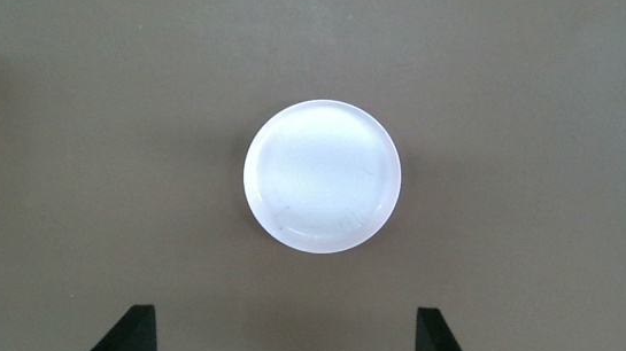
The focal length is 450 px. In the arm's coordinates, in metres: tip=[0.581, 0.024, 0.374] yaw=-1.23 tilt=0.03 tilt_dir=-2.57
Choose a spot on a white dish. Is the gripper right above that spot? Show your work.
White dish: at (323, 166)
Going straight down, the gripper lands at: (305, 161)
Offset right in the image: about 0.022 m
Offset up in the image: about -0.008 m
Image right, in the arm's axes = (cos(yaw), sin(yaw)) = (cos(-1.23), sin(-1.23)) = (0.334, -0.942)
Image up, in the arm's axes = (-sin(yaw), cos(yaw)) = (0.942, 0.334)
Move = offset right * image right + offset up * image up = 0.022 * (0.334, -0.942) + (-0.008) * (0.942, 0.334) = (0.000, -0.023) m
Goal = tip + move = (0.581, 0.024) + (0.000, -0.023) = (0.581, 0.001) m
Length of the move = sqrt(0.000^2 + (-0.023)^2) = 0.023 m
Lined up (within 0.02 m)? 0.023 >= 0.02, so no
